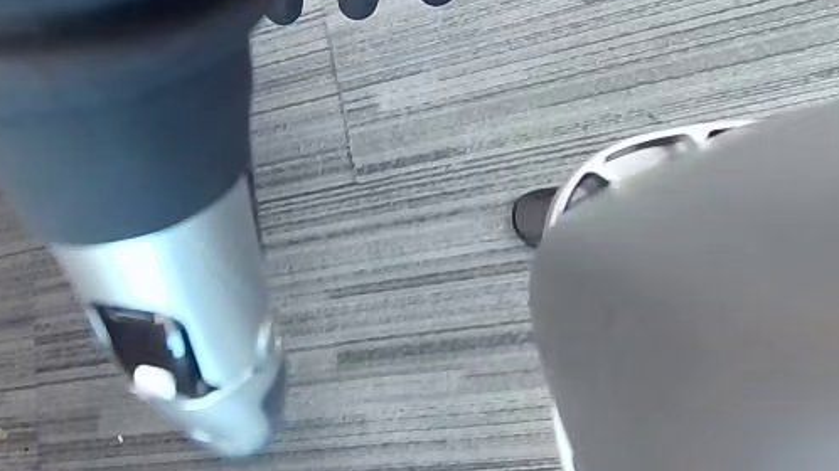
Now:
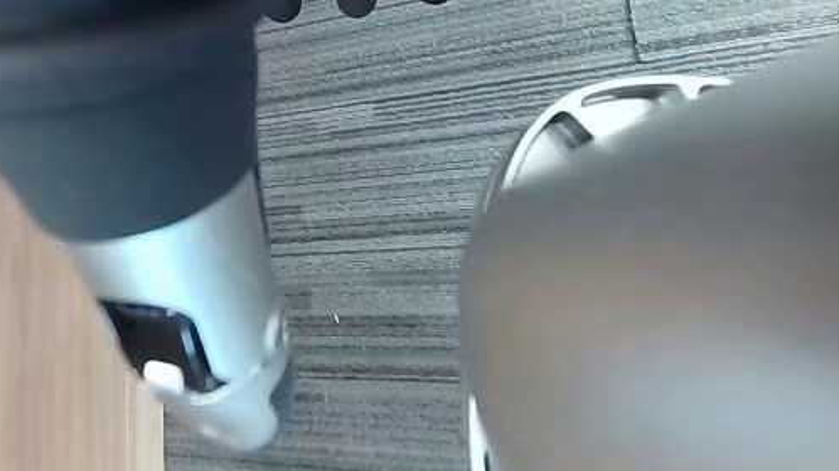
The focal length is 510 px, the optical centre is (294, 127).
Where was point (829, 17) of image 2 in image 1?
[493, 142]
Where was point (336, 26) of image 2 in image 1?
hidden
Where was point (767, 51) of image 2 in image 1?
[449, 171]
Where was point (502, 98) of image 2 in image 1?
hidden
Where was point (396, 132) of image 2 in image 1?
hidden
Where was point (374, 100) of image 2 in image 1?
hidden
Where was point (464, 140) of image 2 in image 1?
hidden
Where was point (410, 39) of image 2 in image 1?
hidden
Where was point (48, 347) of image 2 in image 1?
out of view
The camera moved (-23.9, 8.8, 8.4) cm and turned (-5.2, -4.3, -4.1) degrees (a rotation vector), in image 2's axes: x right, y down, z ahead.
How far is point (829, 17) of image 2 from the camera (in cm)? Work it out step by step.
Same point in image 1: (493, 142)
Lens distortion: too large to triangulate
Depth by eye ≈ 47.0 cm
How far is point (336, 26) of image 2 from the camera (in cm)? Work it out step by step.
Same point in image 1: hidden, so can't triangulate
Depth by eye ≈ 65.0 cm
